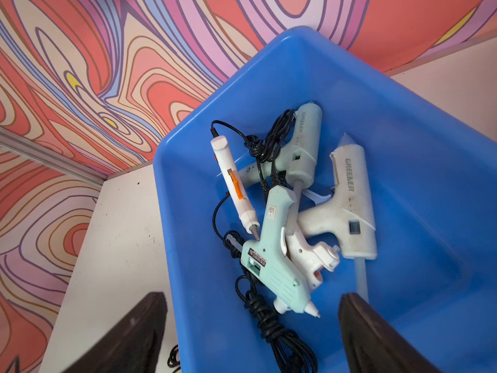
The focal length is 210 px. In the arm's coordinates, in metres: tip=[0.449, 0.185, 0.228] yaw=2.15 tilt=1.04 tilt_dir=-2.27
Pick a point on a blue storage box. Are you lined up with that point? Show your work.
Blue storage box: at (466, 273)
Going straight down, the gripper lands at: (333, 310)
Error right in the image ≈ 0.141 m
Error up in the image ≈ 0.032 m
Image right, in the arm's axes = (cos(yaw), sin(yaw)) = (cos(2.15), sin(2.15)) = (-0.547, 0.837)
Image up, in the arm's axes = (-sin(yaw), cos(yaw)) = (-0.837, -0.547)
Move = error right × image right + error up × image up = 0.141 × (-0.547, 0.837) + 0.032 × (-0.837, -0.547) = (-0.104, 0.101) m
New position = tip + move = (0.449, 0.185) + (-0.104, 0.101) = (0.345, 0.286) m
Distance to move = √((-0.104)² + 0.101²) = 0.145 m
Lined up (within 0.02 m)? 0.145 ≥ 0.02, so no
